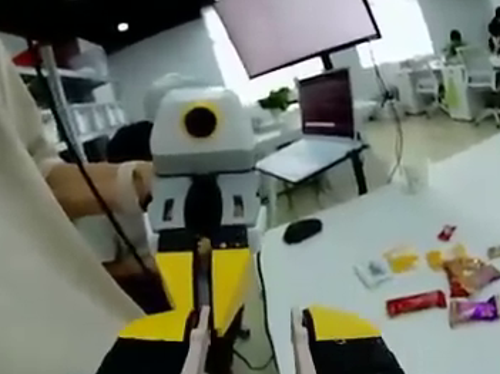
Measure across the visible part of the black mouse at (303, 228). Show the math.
True size ≈ 9.9 cm
Edge pixels: (284, 238), (320, 220)
Apparent size = √((320 - 284)² + (238 - 220)²) = 40 px
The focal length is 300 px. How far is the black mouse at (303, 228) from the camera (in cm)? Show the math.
Depth = focal length × true size / apparent size = 300 × 9.9 / 40 = 74.2 cm
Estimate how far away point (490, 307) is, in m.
0.289
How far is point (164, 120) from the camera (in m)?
0.206
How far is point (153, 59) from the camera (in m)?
4.514
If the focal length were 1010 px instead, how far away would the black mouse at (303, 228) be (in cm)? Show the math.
Depth = focal length × true size / apparent size = 1010 × 9.9 / 40 = 250.0 cm
